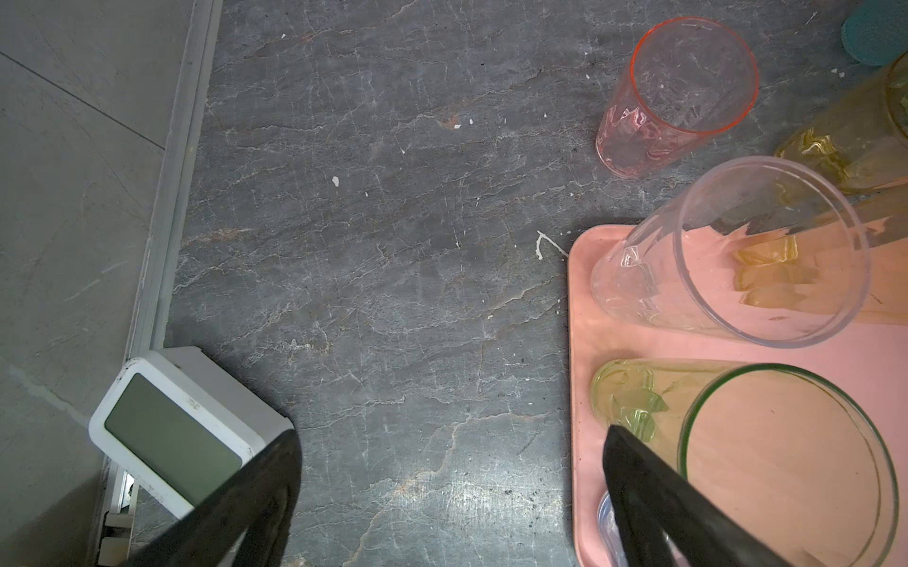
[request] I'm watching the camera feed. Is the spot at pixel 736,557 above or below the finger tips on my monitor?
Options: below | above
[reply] below
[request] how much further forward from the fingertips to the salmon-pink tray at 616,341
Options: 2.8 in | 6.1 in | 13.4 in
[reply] 6.1 in
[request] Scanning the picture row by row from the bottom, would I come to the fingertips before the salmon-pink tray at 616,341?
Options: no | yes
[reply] yes
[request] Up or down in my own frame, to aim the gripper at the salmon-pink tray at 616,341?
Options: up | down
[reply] down
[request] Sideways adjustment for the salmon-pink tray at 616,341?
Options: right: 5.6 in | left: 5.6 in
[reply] right: 5.6 in
